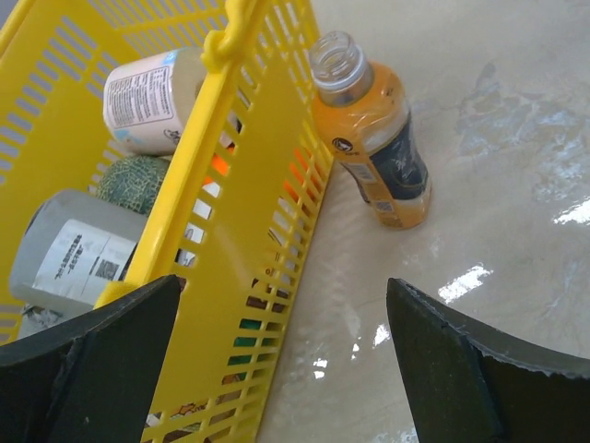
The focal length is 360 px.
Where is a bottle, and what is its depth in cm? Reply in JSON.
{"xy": [359, 106], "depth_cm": 21.1}
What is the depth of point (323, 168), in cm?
39.1
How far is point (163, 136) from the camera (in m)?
0.37
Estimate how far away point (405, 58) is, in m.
0.44
